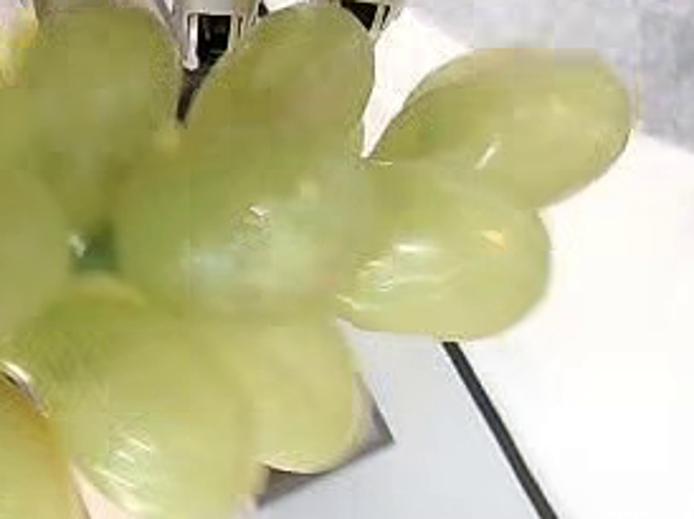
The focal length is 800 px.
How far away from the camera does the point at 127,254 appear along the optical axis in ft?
0.34

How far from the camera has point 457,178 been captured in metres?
0.11

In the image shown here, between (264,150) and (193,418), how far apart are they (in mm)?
36

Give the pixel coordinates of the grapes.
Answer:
(140, 267)

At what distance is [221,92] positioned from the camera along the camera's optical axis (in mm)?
114

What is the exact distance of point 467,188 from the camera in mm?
108

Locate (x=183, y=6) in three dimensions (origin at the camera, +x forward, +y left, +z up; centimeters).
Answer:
(13.4, 2.7, 4.2)

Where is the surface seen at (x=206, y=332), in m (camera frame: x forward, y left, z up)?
(0.103, 0.018, -0.010)

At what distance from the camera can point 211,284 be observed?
0.10m

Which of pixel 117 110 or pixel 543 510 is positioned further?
pixel 543 510

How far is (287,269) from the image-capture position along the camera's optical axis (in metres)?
0.10

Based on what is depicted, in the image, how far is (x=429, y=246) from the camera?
10.6 cm

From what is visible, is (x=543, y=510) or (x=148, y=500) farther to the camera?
(x=543, y=510)

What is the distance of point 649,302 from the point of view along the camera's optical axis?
4.148ft

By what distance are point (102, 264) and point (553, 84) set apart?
0.07 m

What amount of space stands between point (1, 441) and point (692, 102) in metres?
1.11
